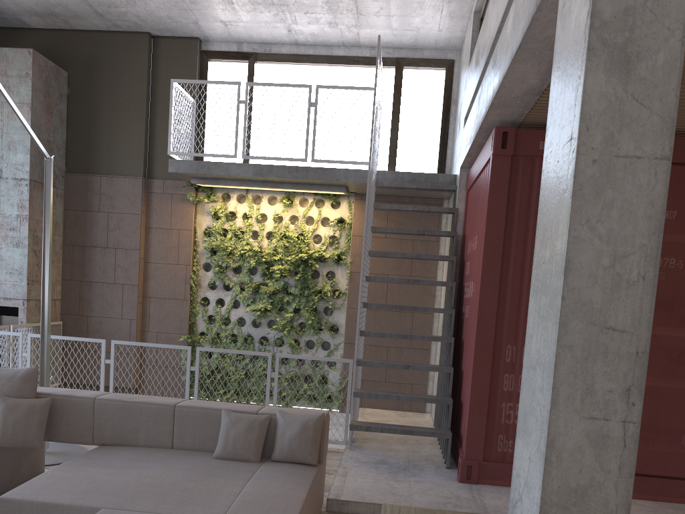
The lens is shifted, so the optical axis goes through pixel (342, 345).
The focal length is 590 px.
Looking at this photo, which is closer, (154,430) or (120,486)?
(120,486)

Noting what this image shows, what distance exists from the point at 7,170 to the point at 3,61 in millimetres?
1375

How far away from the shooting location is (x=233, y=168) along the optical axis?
745 centimetres

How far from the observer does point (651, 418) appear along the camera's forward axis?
5030mm

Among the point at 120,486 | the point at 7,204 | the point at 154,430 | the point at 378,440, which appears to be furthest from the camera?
the point at 7,204

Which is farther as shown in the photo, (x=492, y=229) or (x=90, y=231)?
(x=90, y=231)

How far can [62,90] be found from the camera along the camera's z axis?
323 inches

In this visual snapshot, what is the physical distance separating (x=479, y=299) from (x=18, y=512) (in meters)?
3.75

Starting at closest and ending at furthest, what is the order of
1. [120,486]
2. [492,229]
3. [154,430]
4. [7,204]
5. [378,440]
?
[120,486] → [154,430] → [492,229] → [378,440] → [7,204]

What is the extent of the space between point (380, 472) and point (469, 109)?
4054 mm

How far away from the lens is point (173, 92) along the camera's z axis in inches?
293

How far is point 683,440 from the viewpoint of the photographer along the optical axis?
5.04 metres

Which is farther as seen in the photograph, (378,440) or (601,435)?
(378,440)

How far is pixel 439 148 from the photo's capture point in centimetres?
815

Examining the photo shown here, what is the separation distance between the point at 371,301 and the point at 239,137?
303cm

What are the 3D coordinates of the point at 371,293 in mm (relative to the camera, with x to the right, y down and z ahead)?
(408, -728, 8224)

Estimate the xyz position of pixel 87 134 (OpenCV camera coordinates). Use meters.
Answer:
(-3.63, -3.00, 8.35)

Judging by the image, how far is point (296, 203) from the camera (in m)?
8.40

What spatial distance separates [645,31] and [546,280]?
935 mm

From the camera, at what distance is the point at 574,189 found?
7.01ft

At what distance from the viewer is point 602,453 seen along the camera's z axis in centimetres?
220

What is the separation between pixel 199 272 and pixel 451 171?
3.88m

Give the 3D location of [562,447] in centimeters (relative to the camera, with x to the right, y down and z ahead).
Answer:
(83, 38, 222)
